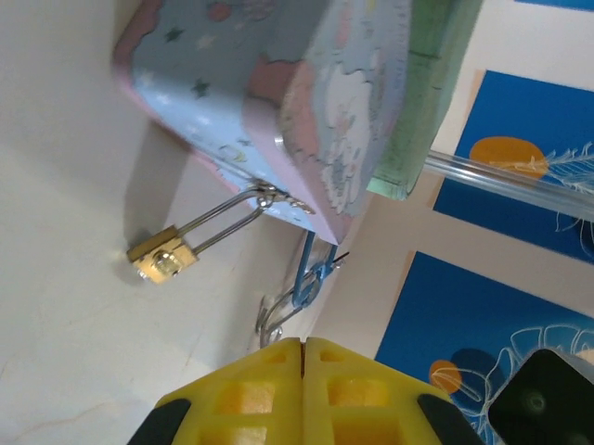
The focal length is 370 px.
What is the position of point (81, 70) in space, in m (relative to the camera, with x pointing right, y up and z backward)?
(-0.074, 0.052, -0.124)

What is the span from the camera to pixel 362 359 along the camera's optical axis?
0.256 feet

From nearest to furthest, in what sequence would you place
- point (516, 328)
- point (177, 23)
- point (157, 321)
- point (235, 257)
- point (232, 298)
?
point (177, 23), point (157, 321), point (235, 257), point (232, 298), point (516, 328)

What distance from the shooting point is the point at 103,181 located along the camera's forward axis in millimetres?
148

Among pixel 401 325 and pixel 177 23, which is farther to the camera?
pixel 401 325

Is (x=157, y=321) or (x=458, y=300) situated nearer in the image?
(x=157, y=321)

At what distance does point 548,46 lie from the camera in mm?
571

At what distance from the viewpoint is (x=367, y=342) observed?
0.74m

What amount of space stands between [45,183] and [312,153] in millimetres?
96

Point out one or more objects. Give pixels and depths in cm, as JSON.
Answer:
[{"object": "pastel cartoon tin", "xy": [270, 83], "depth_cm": 10.9}, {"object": "brass padlock", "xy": [162, 260], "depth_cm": 17.6}]

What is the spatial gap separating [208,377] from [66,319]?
11.8 centimetres

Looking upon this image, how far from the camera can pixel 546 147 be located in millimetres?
733

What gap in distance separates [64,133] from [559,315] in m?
0.88

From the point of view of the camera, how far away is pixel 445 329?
0.74 metres

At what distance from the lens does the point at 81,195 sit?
0.463 feet

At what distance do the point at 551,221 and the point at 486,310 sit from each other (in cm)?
26.2

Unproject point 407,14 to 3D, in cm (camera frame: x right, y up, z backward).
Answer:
(6.0, 11.3, -19.7)

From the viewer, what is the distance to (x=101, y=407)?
19.9 cm
